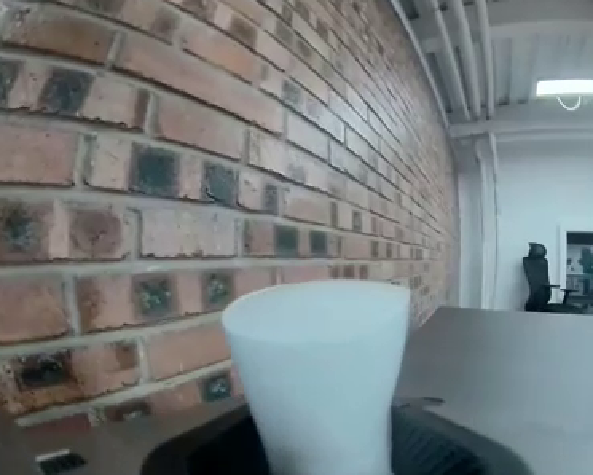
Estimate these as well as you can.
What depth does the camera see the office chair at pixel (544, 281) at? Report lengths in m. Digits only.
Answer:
1.8
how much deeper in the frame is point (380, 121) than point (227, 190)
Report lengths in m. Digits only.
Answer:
0.4
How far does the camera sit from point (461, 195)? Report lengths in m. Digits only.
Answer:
2.8
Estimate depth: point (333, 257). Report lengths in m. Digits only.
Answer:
0.5
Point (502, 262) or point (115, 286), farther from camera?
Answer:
point (502, 262)
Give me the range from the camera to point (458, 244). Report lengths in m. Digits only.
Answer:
2.5
